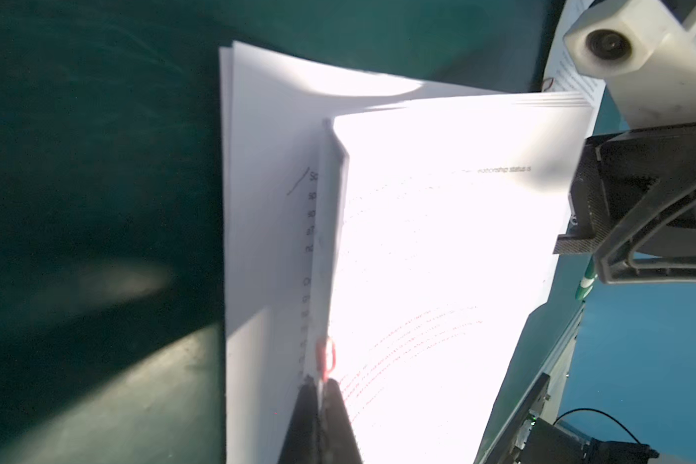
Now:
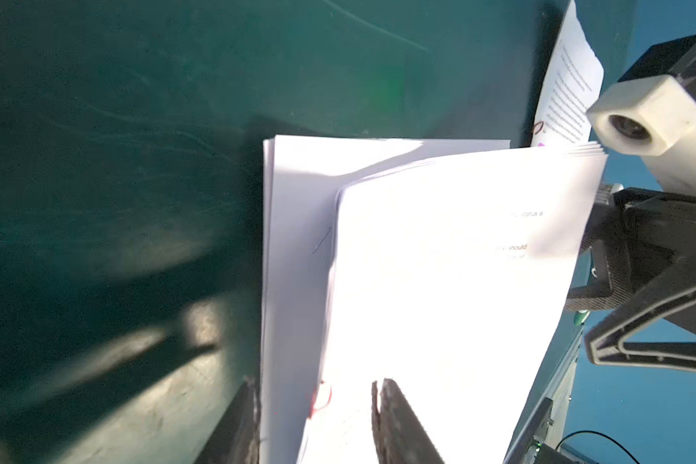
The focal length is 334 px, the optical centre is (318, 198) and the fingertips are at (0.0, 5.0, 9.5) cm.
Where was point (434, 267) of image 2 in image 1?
[427, 219]
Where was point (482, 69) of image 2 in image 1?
[489, 8]
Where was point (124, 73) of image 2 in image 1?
out of view
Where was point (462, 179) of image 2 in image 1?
[462, 120]
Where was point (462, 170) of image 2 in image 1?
[462, 110]
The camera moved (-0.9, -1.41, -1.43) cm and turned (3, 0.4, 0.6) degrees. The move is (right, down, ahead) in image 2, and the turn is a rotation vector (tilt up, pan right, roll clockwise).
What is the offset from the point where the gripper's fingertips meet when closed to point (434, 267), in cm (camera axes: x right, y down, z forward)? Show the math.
Same point in image 1: (427, 219)
Lens distortion: small, but non-square pixels can throw off triangulation
Depth by eye ~ 14.5 cm
Right of the camera ~ 5.0 cm
Down from the camera ~ 2.8 cm
From the fingertips = (right, down, depth) - fingertips = (5.0, 2.8, 14.5) - (0.0, 5.0, 9.5) = (5.0, -2.2, 5.0) cm
Between the fingers? no
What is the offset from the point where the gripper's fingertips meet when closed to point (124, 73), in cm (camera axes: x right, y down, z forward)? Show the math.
Same point in image 1: out of view, so can't triangulate
Depth by eye ~ 7.7 cm
Right of the camera ~ -4.5 cm
Down from the camera ~ -2.7 cm
From the fingertips = (right, down, depth) - fingertips = (-4.5, -2.7, 7.7) - (0.0, 5.0, 9.5) = (-4.5, -7.7, -1.8) cm
Between the fingers? no
